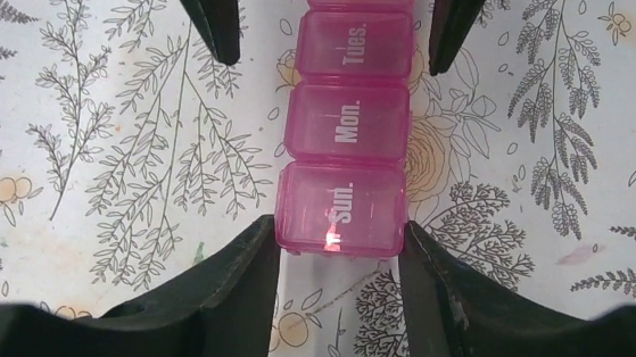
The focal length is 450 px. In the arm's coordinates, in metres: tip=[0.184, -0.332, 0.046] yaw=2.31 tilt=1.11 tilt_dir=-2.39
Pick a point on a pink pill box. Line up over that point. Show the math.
Pink pill box: pixel (346, 210)
Going straight down, the gripper lands at: (339, 228)
Gap right in the picture ≈ 0.004 m
Gap up in the picture ≈ 0.003 m
Picture right, in the arm's axes = (cos(yaw), sin(yaw)) = (cos(2.31), sin(2.31)) = (-0.674, 0.739)
Picture up, in the arm's axes = (-sin(yaw), cos(yaw)) = (-0.739, -0.674)
Move = gap right * picture right + gap up * picture up = 0.004 * (-0.674, 0.739) + 0.003 * (-0.739, -0.674) = (-0.005, 0.001) m
Target = tip + move = (0.184, -0.332) + (-0.005, 0.001) = (0.179, -0.331) m
Length of the move = sqrt((-0.005)^2 + 0.001^2) = 0.005 m
Already lined up (within 0.02 m)? 0.005 < 0.02, so yes
